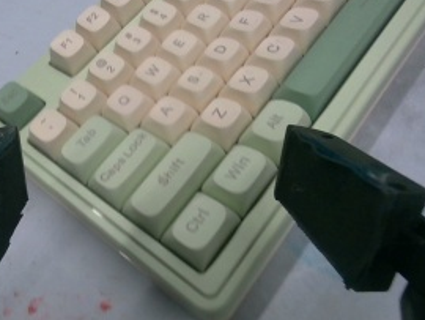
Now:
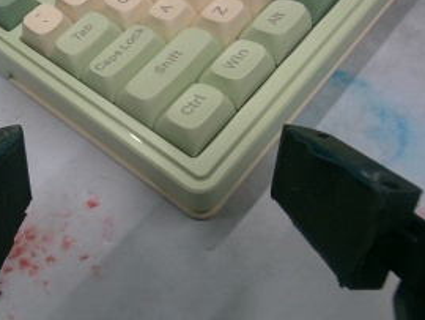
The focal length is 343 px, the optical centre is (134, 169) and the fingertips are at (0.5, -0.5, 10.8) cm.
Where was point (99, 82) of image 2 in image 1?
[105, 191]
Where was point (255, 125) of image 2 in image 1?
[261, 234]
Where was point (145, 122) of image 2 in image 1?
[151, 232]
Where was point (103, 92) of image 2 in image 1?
[109, 199]
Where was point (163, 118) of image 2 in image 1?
[169, 234]
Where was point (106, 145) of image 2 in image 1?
[115, 245]
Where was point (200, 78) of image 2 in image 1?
[203, 185]
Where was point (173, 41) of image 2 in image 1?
[175, 148]
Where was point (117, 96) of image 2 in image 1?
[123, 206]
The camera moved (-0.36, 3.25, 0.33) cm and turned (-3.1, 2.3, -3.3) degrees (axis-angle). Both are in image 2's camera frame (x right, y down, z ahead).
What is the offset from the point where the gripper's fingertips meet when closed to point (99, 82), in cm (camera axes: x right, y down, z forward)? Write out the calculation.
Match in image 1: (105, 191)
Lens distortion: small
With the camera's turn undone = (105, 191) rotated by (3.1, -2.3, 3.3) degrees = (90, 170)
Parallax in y = 170 − 82 = 88 px
Pixels from centre = 170 − 169 = 1 px
Depth = (focal length × move down − pixels from centre × move ahead) ÷ parallax = (343 × 3.25 − 1 × 0.33) ÷ 88 = (1114.75 − 0.33) ÷ 88 = 1114.42 ÷ 88 = 12.7 cm
Right of the camera = (x − centre x) × depth ÷ focal length = (99 − 134) × 12.7 ÷ 343 = -1.3 cm
Down from the camera = (y − centre y) × depth ÷ focal length = (82 − 169) × 12.7 ÷ 343 = -3.2 cm
Offset = (right, down, depth) − fingertips = (-1.3, -3.2, 12.7) − (0.5, -0.5, 10.8) = (-1.8, -2.7, 1.9) cm
Between the fingers? no
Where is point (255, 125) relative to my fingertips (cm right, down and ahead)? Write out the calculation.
Match in image 1: (261, 234)
Lens distortion: small
With the camera's turn undone = (261, 234) rotated by (3.1, -2.3, 3.3) degrees = (241, 221)
Parallax in y = 221 − 125 = 96 px
Pixels from centre = 221 − 169 = 52 px
Depth = (focal length × move down − pixels from centre × move ahead) ÷ parallax = (343 × 3.25 − 52 × 0.33) ÷ 96 = (1114.75 − 17.16) ÷ 96 = 1097.59 ÷ 96 = 11.4 cm
Right of the camera = (x − centre x) × depth ÷ focal length = (255 − 134) × 11.4 ÷ 343 = 4.0 cm
Down from the camera = (y − centre y) × depth ÷ focal length = (125 − 169) × 11.4 ÷ 343 = -1.5 cm
Offset = (right, down, depth) − fingertips = (4.0, -1.5, 11.4) − (0.5, -0.5, 10.8) = (3.5, -1.0, 0.6) cm
Between the fingers? maybe
